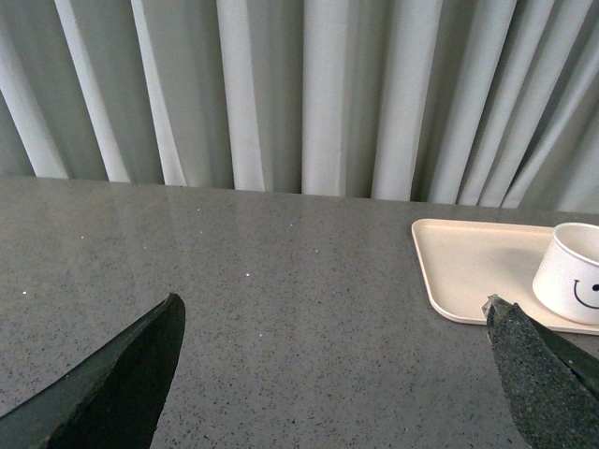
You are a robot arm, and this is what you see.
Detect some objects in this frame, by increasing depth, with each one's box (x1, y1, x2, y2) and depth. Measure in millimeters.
- white smiley face mug: [533, 223, 599, 325], 411 mm
- beige plastic tray: [412, 219, 599, 335], 537 mm

